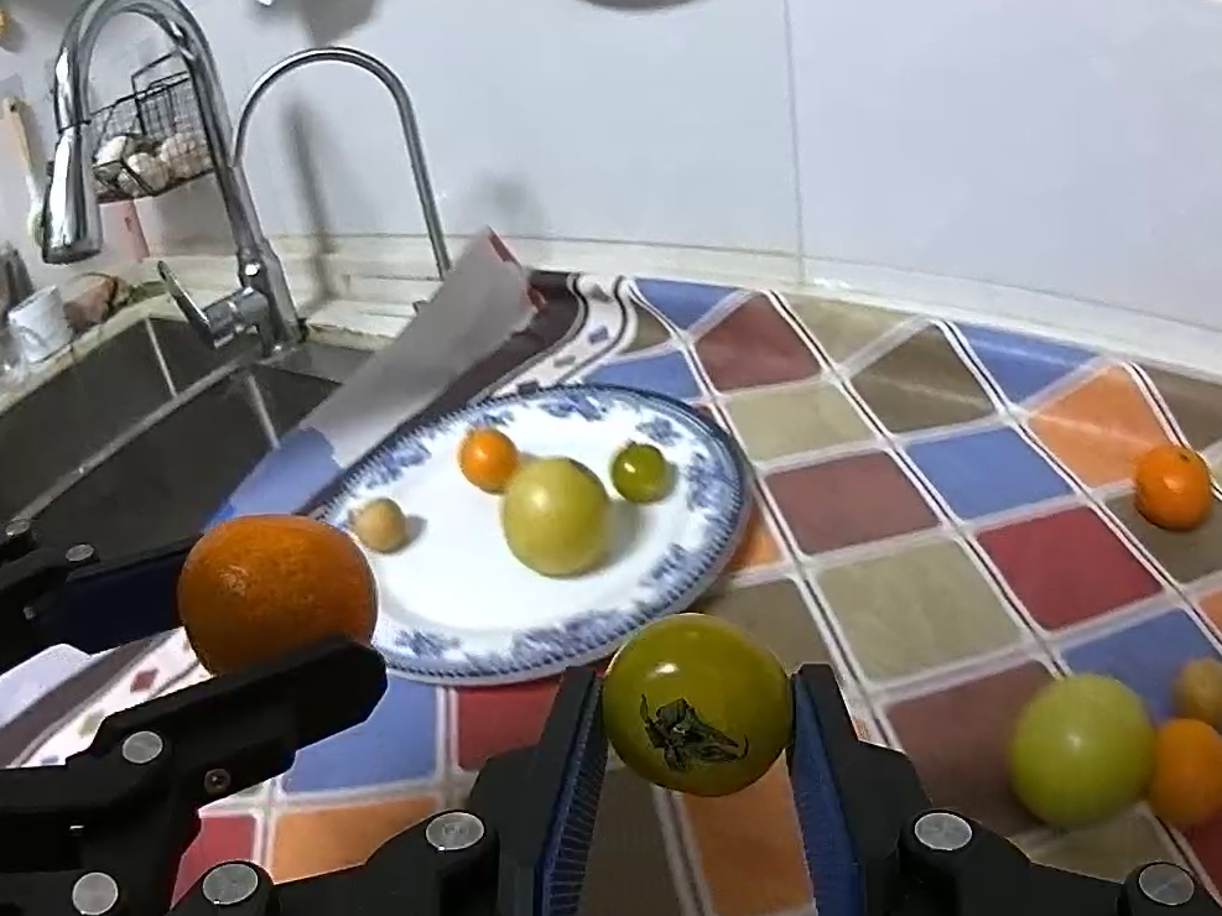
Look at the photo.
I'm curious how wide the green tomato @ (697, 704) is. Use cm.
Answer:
3.0 cm
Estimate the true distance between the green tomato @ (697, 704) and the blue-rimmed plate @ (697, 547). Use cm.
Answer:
21.7 cm
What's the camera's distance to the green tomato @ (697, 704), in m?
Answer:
0.109 m
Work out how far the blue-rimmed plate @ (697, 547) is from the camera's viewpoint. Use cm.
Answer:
32.6 cm
